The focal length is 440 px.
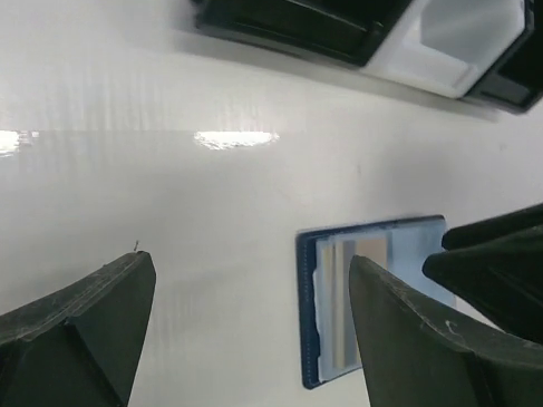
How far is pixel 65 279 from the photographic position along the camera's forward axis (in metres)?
0.195

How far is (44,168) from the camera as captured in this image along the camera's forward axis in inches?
7.53

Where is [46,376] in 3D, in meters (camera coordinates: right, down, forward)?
(-0.041, 0.032, 0.078)

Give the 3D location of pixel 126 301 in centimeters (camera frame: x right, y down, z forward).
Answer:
(-4.0, 2.7, 12.0)

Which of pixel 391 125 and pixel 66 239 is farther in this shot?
pixel 391 125

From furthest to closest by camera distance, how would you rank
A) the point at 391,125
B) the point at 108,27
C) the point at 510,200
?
the point at 510,200
the point at 391,125
the point at 108,27

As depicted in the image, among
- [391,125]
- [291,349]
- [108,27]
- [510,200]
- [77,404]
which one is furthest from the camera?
[510,200]

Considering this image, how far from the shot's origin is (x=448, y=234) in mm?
286

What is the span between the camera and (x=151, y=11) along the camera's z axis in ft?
0.738

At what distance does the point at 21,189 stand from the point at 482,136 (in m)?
0.413

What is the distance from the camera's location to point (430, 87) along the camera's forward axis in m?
0.333

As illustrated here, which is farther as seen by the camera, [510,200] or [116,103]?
[510,200]

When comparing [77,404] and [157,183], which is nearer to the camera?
[77,404]

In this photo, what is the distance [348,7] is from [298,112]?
0.232 feet

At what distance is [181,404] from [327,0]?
25.8 cm

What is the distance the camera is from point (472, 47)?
0.340 metres

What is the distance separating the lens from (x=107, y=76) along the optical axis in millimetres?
210

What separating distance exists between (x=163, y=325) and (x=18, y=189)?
96mm

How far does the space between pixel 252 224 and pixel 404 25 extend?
5.98 inches

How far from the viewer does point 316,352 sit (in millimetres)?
288

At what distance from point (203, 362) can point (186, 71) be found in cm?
16.0

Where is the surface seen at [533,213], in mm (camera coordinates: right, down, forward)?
(153, 6, 256)

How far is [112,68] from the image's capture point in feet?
0.695
